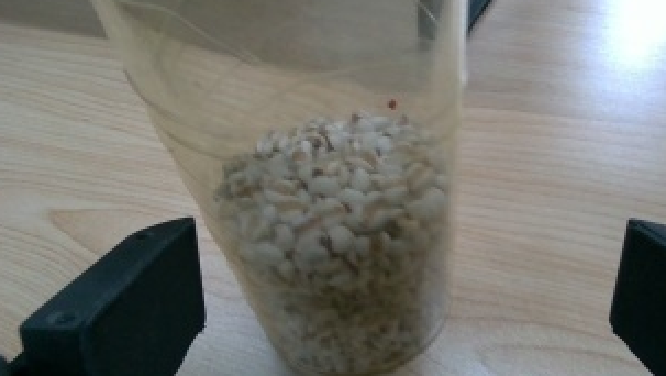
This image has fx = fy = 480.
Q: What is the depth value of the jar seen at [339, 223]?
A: It's 4.0 inches away.
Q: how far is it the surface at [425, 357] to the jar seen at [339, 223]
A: Straight line: 2.4 inches.
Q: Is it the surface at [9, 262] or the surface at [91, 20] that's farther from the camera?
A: The surface at [91, 20] is the more distant one.
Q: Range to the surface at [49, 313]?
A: Close to 2.5 inches.
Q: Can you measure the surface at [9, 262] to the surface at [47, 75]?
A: It comes to 6.1 inches.
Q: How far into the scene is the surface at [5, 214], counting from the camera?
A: The depth is 8.4 inches.
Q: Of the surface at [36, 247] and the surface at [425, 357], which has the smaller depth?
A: The surface at [425, 357].
